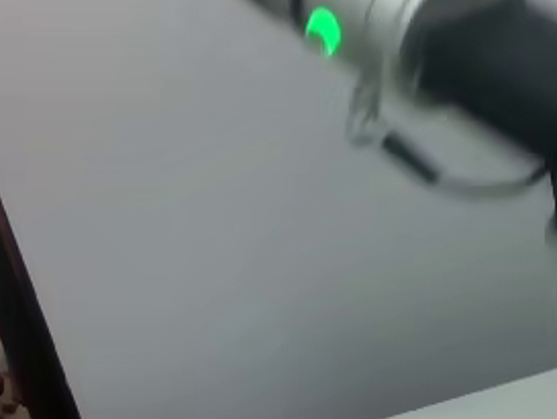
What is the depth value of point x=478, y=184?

Approximately 87.4 centimeters.

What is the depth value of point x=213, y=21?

Approximately 83.9 centimeters.

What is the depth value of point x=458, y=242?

Approximately 88.8 centimeters.

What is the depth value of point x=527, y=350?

Approximately 91.5 centimeters.

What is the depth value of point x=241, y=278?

Approximately 89.6 centimeters.

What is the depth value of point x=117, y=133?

Approximately 86.5 centimeters.

